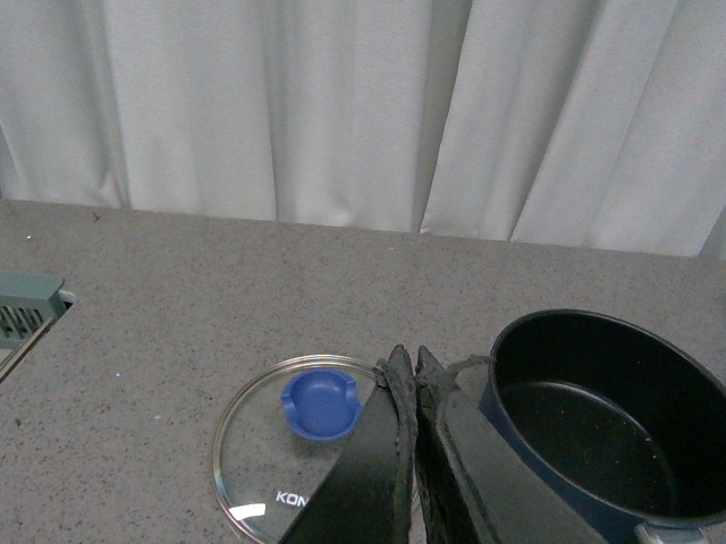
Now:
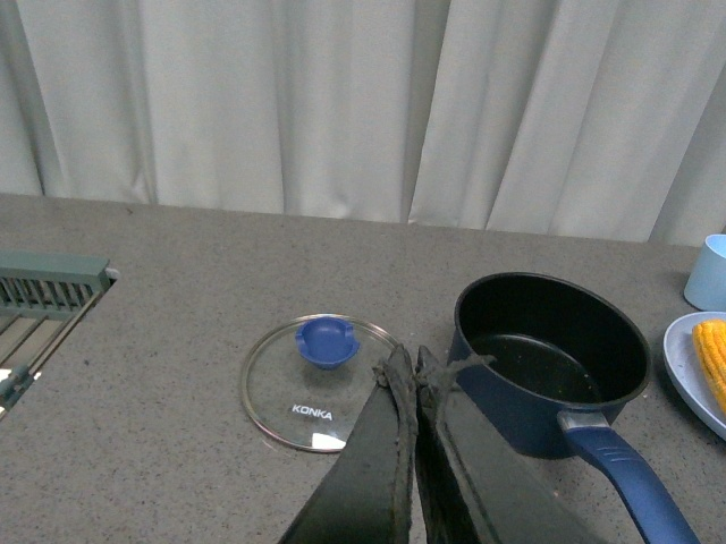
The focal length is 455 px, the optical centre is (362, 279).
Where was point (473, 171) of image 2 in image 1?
[499, 174]
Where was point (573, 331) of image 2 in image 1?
[632, 383]
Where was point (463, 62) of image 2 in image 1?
[493, 42]
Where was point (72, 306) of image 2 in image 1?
[21, 332]
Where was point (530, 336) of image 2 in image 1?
[575, 384]
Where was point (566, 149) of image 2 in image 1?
[612, 148]
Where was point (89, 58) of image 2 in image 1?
[37, 34]
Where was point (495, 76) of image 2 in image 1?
[530, 60]
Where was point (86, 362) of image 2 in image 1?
[18, 421]
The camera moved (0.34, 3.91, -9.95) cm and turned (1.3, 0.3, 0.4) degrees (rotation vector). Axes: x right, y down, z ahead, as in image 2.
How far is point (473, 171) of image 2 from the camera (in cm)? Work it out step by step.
In image 1: (499, 174)
Lens distortion: small
With the camera's turn undone = (499, 174) rotated by (-1.3, -0.3, -0.4) degrees = (495, 184)
Parallax in x = 495 - 473 = 22 px
Pixels from centre = 495 - 362 = 133 px
Depth = (focal length × move right - pixels from centre × move ahead) / parallax = (455 × 0.34 - 133 × (-9.95)) / 22 = (154.7 - (-1323.35)) / 22 = 1478.05 / 22 = 67.2 cm
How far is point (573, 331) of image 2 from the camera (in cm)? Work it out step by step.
In image 1: (632, 383)
Lens distortion: small
With the camera's turn undone = (632, 383) rotated by (-1.3, -0.3, -0.4) degrees = (631, 392)
Parallax in y = 392 - 331 = 61 px
Pixels from centre = 392 - 279 = 113 px
Depth = (focal length × move down - pixels from centre × move ahead) / parallax = (455 × 3.91 - 113 × (-9.95)) / 61 = (1779.05 - (-1124.35)) / 61 = 2903.4 / 61 = 47.6 cm
